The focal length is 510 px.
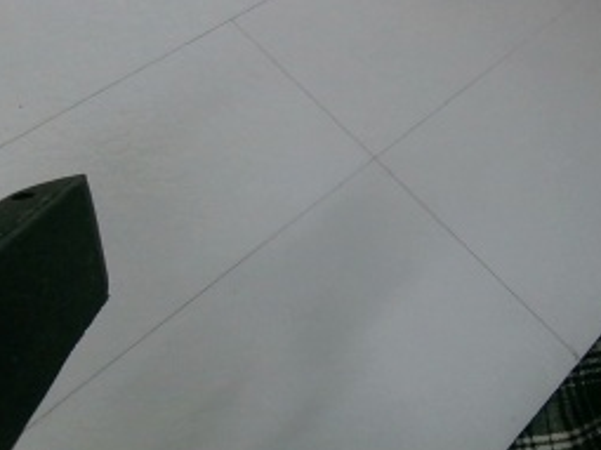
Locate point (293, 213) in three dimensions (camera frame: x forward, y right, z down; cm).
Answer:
(19.1, -0.2, -0.4)

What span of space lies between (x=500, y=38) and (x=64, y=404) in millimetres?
233

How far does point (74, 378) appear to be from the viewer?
160 millimetres

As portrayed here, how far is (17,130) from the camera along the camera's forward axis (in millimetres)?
196

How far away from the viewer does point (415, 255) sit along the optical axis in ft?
0.616

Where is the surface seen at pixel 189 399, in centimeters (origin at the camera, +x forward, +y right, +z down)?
(16.0, -3.5, 5.5)

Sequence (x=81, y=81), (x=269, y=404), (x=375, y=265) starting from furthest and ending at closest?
(x=81, y=81) > (x=375, y=265) > (x=269, y=404)

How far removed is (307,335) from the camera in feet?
0.564

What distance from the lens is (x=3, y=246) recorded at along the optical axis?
0.065 metres

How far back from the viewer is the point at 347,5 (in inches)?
9.36

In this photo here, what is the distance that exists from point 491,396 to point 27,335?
0.148 m

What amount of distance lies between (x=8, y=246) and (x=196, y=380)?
108 mm

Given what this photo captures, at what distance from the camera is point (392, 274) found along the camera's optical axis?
184mm

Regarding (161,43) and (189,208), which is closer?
(189,208)

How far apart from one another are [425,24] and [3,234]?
21.7cm

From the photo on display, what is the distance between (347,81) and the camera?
0.718ft

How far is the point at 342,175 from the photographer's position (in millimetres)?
200

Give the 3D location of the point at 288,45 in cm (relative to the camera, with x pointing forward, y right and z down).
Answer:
(22.5, -0.5, -7.8)

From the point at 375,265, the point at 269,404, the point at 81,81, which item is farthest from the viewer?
the point at 81,81

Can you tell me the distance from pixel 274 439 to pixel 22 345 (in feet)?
0.347

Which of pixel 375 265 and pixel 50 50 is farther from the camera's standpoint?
pixel 50 50

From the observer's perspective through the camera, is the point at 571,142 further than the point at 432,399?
Yes

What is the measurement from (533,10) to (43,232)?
0.254m
